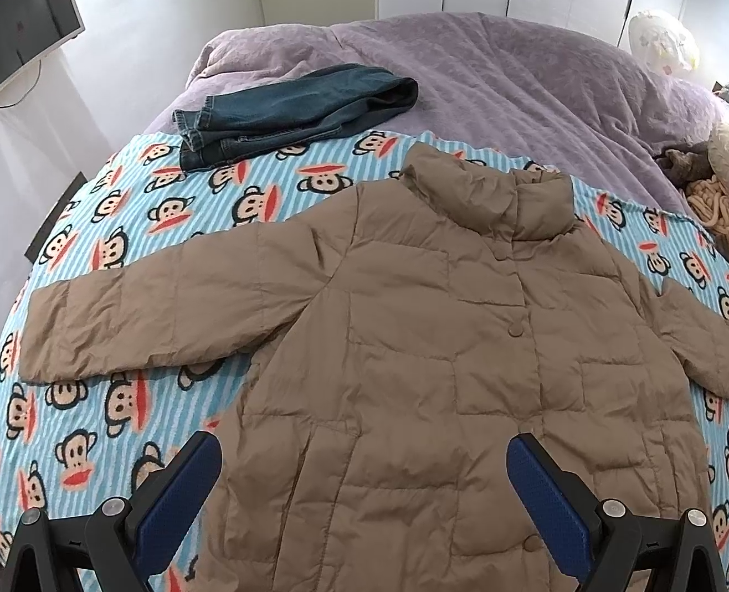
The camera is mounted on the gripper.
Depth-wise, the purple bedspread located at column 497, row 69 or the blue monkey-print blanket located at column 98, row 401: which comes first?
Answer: Should be the blue monkey-print blanket.
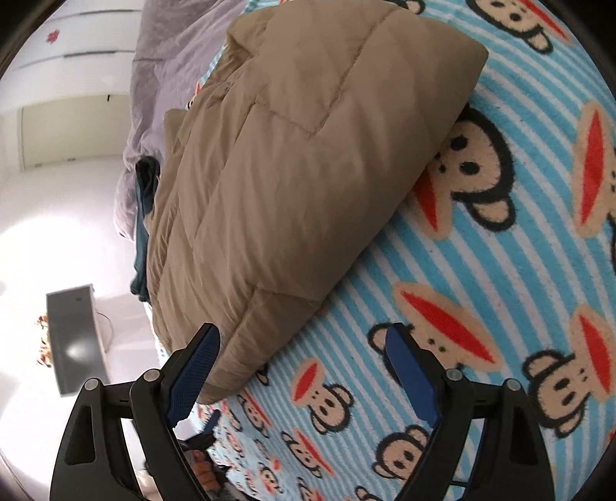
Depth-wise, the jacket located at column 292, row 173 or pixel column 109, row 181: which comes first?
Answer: Should be the jacket located at column 292, row 173.
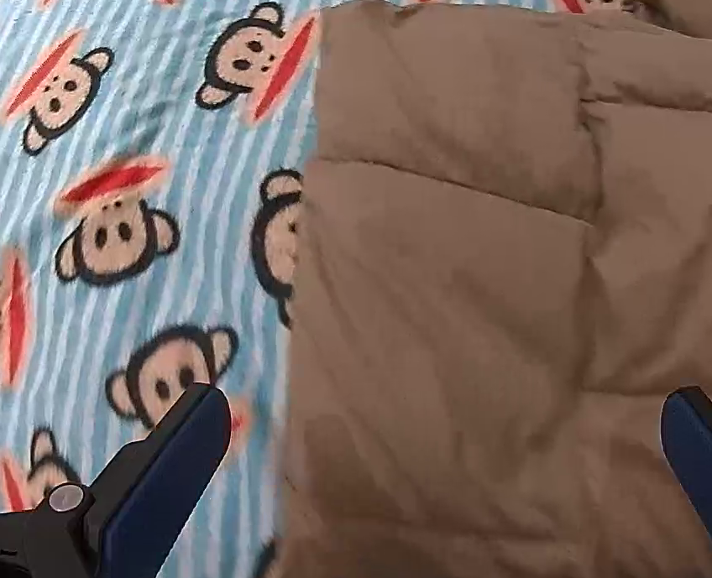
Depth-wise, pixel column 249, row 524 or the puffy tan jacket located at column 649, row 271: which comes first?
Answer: Should be the puffy tan jacket located at column 649, row 271.
